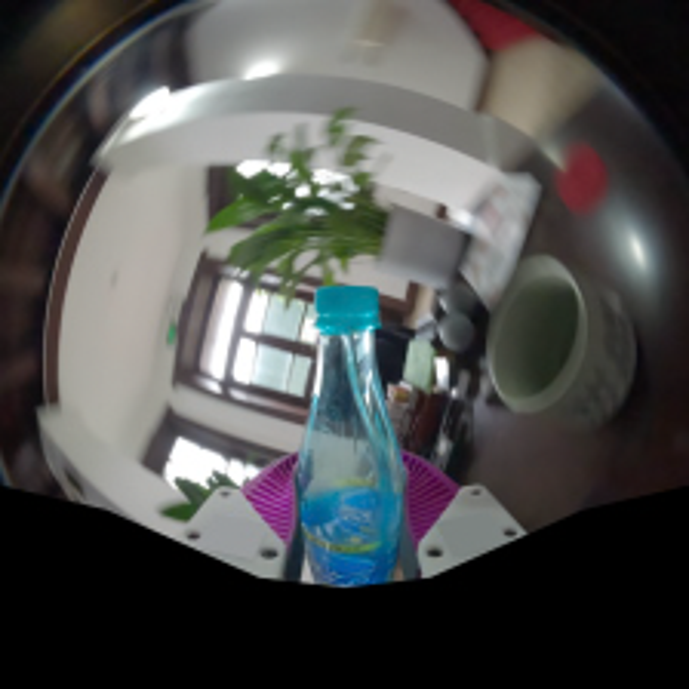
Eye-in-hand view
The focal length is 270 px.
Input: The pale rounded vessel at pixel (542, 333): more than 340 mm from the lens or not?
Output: no
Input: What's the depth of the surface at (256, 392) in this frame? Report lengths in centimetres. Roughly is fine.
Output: 374
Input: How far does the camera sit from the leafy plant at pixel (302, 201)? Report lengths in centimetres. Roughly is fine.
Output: 51
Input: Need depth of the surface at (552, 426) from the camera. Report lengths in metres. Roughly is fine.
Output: 0.19
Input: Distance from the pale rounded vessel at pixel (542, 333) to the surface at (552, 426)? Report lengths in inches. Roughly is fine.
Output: 4
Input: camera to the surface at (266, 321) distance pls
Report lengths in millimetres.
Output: 3745
